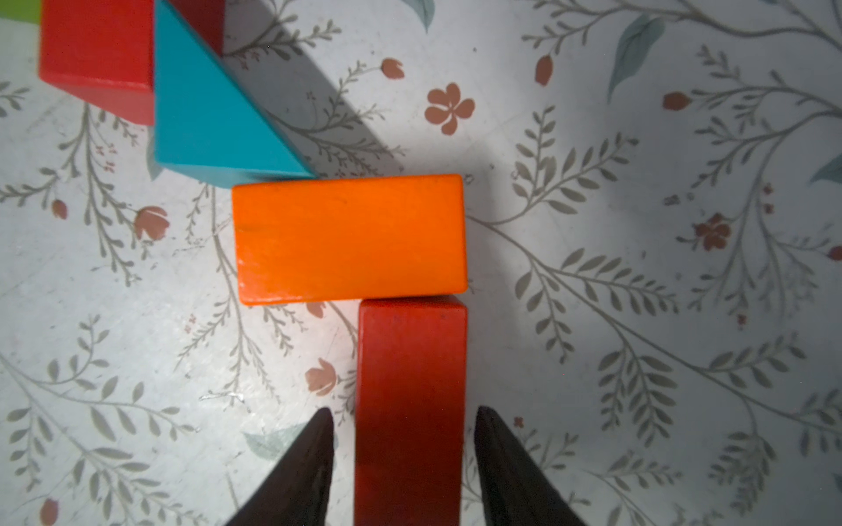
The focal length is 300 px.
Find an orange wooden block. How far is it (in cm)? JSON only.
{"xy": [343, 238], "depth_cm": 7.7}
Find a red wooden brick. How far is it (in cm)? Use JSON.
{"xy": [98, 39], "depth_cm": 7.4}
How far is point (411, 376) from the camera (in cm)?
7.9
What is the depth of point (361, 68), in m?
0.103
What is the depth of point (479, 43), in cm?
10.5
